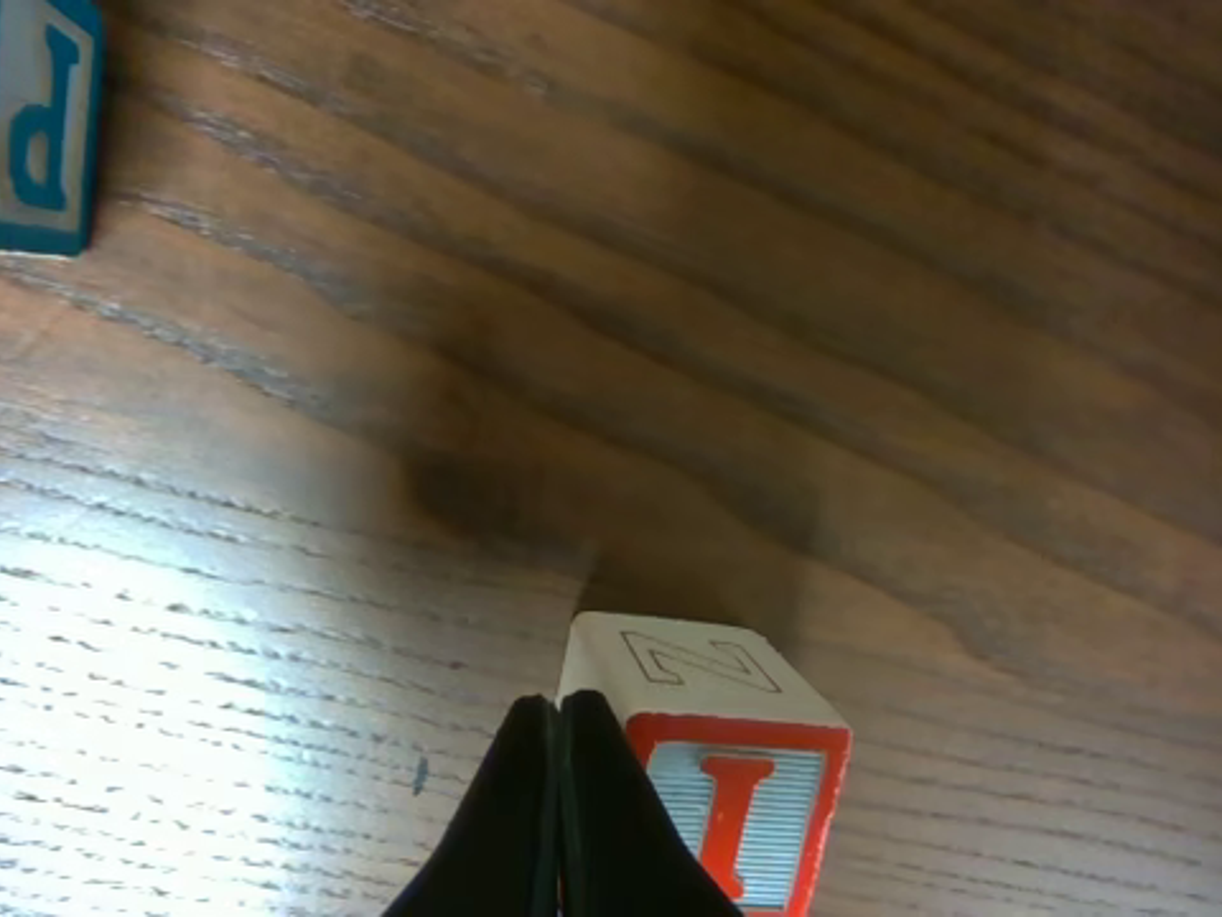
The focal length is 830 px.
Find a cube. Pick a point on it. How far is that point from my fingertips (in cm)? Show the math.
Where the fingertips would meet: pixel (545, 758), depth ≈ 9.5 cm
Cube: pixel (739, 737), depth ≈ 9.8 cm
Ahead = object depth - fingertip depth = 9.8 - 9.5 = 0.3 cm
Right of the fingertips ≈ 2.3 cm
Down from the fingertips ≈ -0.1 cm
Straight-line distance = √(ahead² + right² + down²) = √(0.3² + 2.3² + (-0.1)²) = 2.3 cm
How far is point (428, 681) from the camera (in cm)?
12.3
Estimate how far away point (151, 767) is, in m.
0.118
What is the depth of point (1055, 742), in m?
0.145
